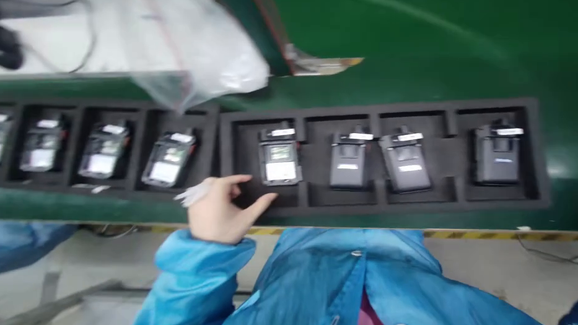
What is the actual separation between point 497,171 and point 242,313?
1.289 feet

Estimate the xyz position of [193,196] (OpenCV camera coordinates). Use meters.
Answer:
(-0.114, 0.058, 0.274)

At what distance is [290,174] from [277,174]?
0.072 ft

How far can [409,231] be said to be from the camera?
0.359 metres

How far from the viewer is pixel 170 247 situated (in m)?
0.244

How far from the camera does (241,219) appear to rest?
26.1 cm

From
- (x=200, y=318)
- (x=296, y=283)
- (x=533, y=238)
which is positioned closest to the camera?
(x=296, y=283)

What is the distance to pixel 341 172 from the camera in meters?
0.282

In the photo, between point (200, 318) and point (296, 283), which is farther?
point (200, 318)

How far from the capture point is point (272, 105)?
403 millimetres

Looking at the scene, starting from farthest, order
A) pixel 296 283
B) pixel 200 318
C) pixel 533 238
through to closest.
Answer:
1. pixel 533 238
2. pixel 200 318
3. pixel 296 283

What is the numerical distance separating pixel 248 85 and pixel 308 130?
117mm

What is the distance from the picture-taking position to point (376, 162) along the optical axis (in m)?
0.275

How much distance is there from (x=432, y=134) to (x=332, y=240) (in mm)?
291

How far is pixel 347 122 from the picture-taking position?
31.5cm

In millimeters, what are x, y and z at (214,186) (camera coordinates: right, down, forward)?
(-91, 41, 276)

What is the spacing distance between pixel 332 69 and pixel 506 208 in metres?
0.413

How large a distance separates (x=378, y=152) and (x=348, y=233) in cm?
19.9

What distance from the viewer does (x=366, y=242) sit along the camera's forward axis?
0.304 metres

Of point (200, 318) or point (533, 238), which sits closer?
point (200, 318)

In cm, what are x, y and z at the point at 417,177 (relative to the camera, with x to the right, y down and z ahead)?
(18.5, 2.8, 24.6)

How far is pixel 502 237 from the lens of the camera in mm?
728
